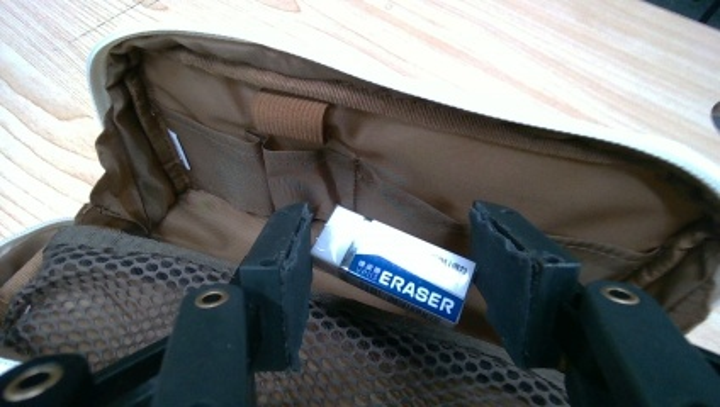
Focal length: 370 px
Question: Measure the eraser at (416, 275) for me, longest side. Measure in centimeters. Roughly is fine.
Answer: 4

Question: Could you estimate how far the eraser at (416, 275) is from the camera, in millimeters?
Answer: 83

